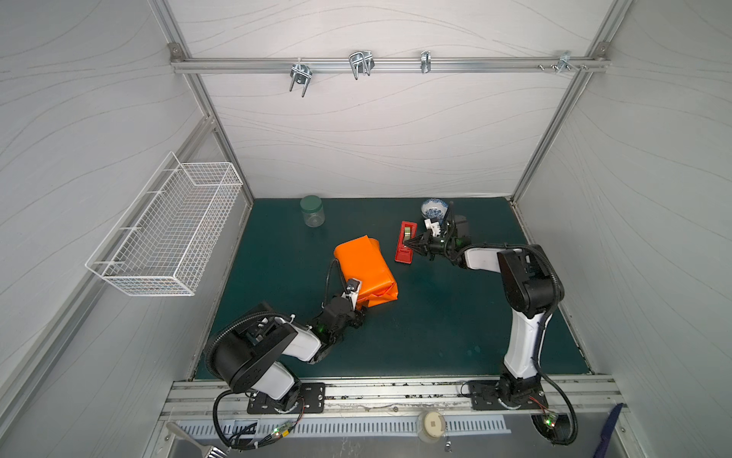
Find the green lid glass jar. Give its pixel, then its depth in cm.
(312, 206), 107.7 cm
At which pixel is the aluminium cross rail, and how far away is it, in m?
(178, 64), 0.787 m
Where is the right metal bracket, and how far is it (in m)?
(564, 62), 0.786 m
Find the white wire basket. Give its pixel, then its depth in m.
(171, 240), 0.705 m
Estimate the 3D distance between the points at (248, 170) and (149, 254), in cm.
58.1
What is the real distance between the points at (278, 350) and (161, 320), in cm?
48.2
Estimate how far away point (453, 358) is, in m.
0.822
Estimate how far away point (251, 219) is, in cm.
119.1
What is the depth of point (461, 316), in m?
0.896
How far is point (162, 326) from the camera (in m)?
0.730
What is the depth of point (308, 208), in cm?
107.6
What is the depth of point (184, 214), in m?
0.758
